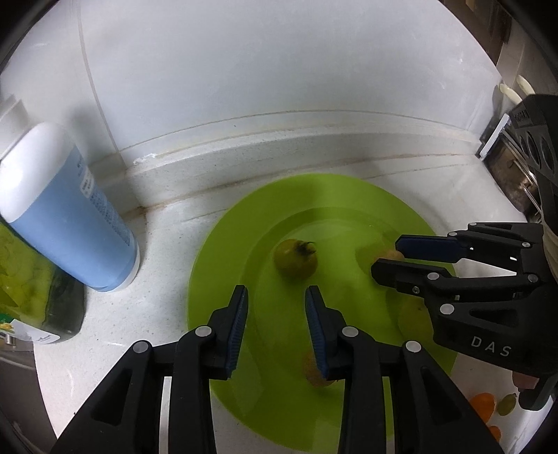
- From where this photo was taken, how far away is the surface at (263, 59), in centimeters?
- ~12.1 cm
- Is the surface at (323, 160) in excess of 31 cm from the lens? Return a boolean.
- false
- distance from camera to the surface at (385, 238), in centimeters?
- ~17.6 cm
